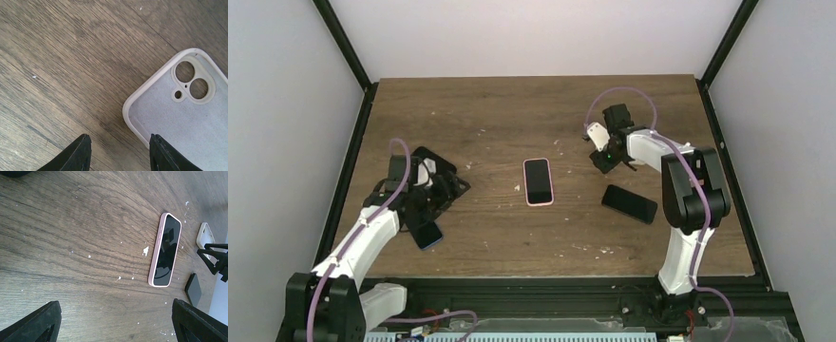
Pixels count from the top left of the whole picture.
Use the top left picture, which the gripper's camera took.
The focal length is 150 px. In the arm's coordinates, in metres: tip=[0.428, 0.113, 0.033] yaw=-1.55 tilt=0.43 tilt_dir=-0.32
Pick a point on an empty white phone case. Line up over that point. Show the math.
Empty white phone case: pixel (186, 116)
Spot straight below the gripper: (117, 134)
Error right in the picture: about 0.053 m
Error up in the picture: about 0.014 m
Picture right, in the arm's axes = (cos(yaw), sin(yaw)) = (cos(-1.55), sin(-1.55)) = (0.021, -1.000)
Picture up, in the arm's axes = (-sin(yaw), cos(yaw)) = (1.000, 0.021)
Move = error right * picture right + error up * picture up = 0.053 * (0.021, -1.000) + 0.014 * (1.000, 0.021) = (0.015, -0.053) m
New position = tip + move = (0.428, 0.113) + (0.015, -0.053) = (0.443, 0.060) m
Length of the move = sqrt(0.015^2 + (-0.053)^2) = 0.055 m
Lined up already (within 0.02 m)? 0.055 >= 0.02, so no
